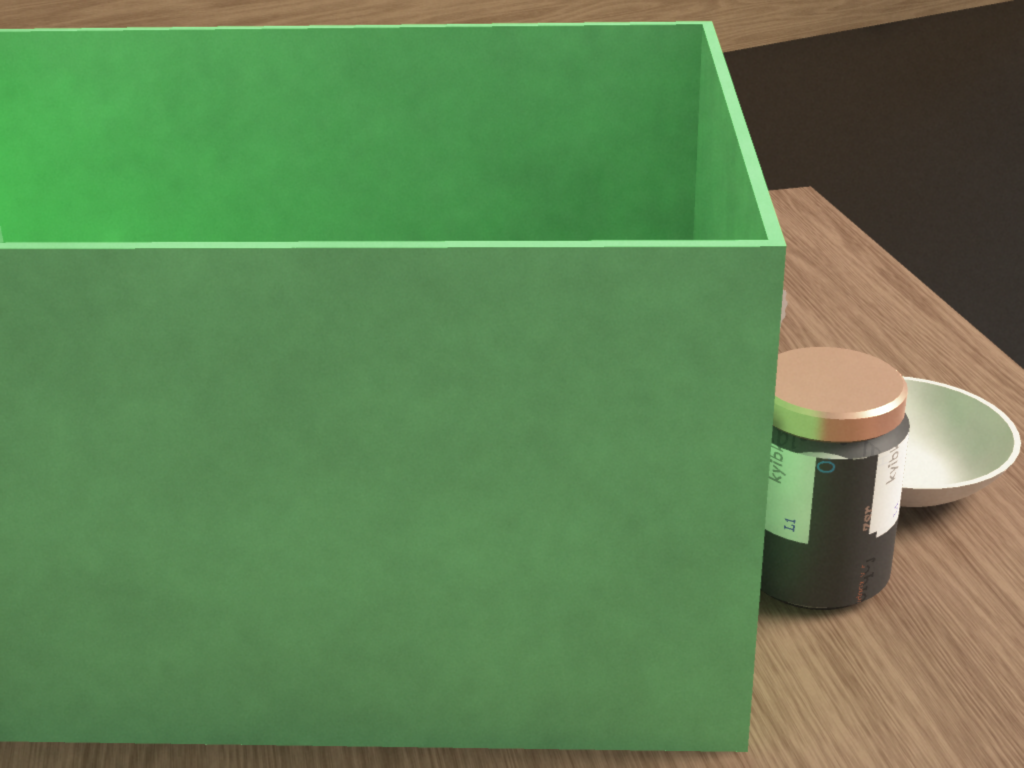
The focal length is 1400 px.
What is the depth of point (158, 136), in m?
0.763
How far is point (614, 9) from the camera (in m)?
4.435
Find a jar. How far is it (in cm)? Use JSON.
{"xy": [833, 477], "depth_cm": 60.6}
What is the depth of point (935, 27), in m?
4.937
